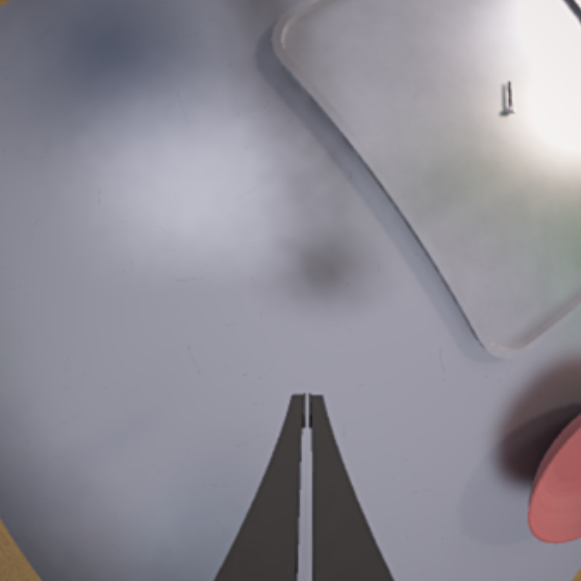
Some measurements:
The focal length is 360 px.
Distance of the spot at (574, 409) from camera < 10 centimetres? nope
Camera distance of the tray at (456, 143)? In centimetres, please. 22.4
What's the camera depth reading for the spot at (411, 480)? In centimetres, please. 28.1
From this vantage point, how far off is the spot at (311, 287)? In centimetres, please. 25.7
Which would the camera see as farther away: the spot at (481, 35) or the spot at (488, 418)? spot at (488, 418)
